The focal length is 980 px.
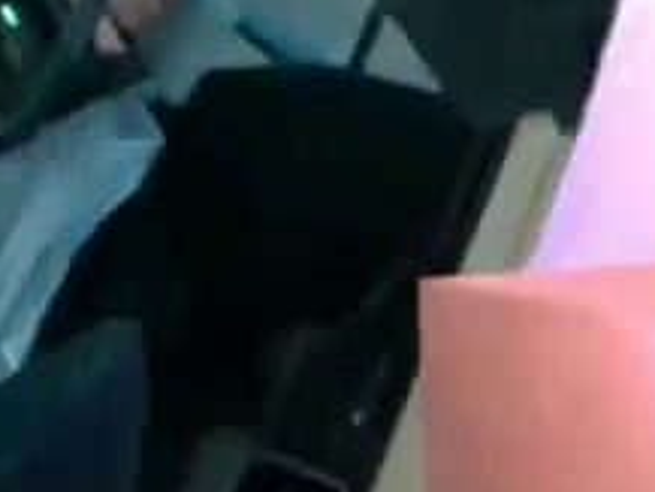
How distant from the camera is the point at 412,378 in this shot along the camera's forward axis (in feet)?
1.085

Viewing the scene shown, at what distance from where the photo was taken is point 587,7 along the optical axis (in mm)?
161

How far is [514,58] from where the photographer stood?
0.575 ft

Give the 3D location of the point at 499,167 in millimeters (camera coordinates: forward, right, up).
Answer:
(340, 59, 27)

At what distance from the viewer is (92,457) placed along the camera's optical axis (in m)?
0.087

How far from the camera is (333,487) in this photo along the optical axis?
32.0 centimetres

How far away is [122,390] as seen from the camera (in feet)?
0.311

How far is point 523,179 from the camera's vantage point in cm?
32.9

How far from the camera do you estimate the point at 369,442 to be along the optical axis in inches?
13.00

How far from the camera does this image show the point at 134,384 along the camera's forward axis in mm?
101
